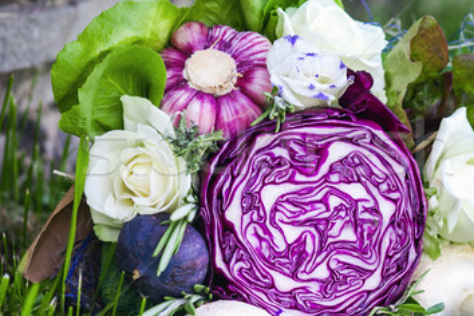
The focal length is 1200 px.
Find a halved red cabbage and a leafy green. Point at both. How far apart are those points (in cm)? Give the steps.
Halved red cabbage: at (313, 216), depth ≈ 64.7 cm
Leafy green: at (111, 38), depth ≈ 66.9 cm
Difference across the image ≈ 14.8 cm
Depth difference = 66.9 - 64.7 = 2.2 cm
Distance = √(difference across the image² + depth difference²) = √(14.8² + 2.2²) = 15.0 cm
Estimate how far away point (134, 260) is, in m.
0.643
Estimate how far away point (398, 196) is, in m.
0.661
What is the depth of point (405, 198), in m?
0.664
